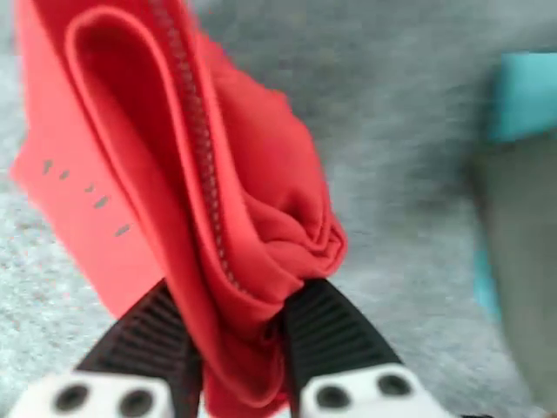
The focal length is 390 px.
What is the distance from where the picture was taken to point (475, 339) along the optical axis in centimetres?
23.9

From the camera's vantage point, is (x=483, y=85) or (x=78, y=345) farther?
(x=78, y=345)

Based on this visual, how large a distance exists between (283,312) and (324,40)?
0.375 ft

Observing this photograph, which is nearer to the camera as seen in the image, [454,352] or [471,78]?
[471,78]

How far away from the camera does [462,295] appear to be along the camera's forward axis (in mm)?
223

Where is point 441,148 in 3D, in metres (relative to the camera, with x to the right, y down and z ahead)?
(0.077, -0.026, 0.182)

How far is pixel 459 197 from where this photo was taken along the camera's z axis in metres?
0.19

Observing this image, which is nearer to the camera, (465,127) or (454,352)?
(465,127)

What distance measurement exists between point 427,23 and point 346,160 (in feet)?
0.21

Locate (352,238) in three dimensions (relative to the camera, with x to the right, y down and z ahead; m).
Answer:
(0.041, 0.018, 0.208)

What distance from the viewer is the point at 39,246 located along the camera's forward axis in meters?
0.23

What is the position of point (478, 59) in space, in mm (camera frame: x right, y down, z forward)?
(84, -59, 163)

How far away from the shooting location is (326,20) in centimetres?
16.0

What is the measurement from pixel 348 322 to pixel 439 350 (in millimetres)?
181

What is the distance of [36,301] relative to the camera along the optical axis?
247 millimetres

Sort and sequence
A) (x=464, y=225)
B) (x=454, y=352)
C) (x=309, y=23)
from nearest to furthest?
(x=309, y=23) → (x=464, y=225) → (x=454, y=352)

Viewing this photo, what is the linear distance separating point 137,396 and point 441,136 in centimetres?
16.1

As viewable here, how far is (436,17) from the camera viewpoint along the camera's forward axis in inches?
6.19

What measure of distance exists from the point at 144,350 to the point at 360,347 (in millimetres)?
48

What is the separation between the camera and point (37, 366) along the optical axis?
0.28 m

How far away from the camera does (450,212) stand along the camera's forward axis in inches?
7.78

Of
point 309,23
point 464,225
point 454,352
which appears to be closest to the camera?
point 309,23

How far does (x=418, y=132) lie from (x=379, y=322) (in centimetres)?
11.8
